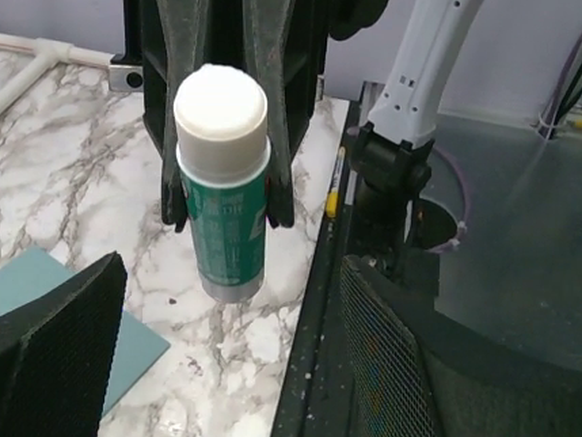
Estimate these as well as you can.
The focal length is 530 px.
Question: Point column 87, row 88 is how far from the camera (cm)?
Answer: Roughly 84.1 cm.

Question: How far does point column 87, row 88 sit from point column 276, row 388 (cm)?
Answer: Somewhere around 58.2 cm.

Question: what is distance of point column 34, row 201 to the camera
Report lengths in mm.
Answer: Depth: 667 mm.

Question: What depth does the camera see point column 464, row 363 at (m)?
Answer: Approximately 0.077 m.

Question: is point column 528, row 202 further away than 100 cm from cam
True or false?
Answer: false

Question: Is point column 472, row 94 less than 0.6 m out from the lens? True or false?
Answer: false

